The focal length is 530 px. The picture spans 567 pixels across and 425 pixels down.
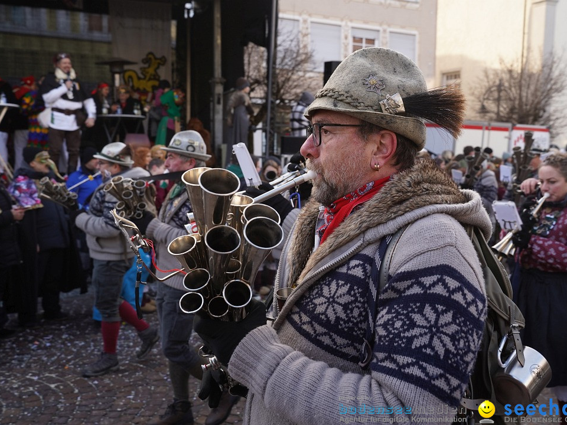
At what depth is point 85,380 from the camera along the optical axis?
4906 millimetres

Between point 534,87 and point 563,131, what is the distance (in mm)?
3891

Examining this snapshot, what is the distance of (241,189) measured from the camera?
152 inches

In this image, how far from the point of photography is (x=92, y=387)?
476 cm

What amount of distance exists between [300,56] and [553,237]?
1827 centimetres

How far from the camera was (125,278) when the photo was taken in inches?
233

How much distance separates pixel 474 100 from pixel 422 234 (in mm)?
29055

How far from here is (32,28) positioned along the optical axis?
44.7ft

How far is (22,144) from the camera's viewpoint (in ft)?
35.9

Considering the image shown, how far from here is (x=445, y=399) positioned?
53.0 inches

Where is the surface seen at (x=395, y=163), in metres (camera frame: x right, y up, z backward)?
(0.38, 0.17, -1.79)

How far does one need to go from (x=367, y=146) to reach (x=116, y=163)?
14.5 feet

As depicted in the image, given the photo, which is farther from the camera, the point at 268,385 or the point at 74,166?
the point at 74,166

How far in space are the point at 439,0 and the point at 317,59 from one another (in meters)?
12.6

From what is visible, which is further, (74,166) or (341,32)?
(341,32)

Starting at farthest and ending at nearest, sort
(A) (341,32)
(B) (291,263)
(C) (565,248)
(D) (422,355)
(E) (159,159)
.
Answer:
(A) (341,32), (E) (159,159), (C) (565,248), (B) (291,263), (D) (422,355)

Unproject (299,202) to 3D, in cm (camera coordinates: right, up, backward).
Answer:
(12, 8, -414)

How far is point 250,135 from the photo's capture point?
11208mm

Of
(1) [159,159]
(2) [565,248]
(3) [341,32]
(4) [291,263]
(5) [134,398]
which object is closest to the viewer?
(4) [291,263]

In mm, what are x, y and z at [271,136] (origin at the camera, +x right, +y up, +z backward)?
(-236, 1504, -10337)

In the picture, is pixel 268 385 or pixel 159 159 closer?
pixel 268 385

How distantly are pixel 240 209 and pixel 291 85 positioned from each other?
61.3 ft

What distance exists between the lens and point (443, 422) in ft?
4.46
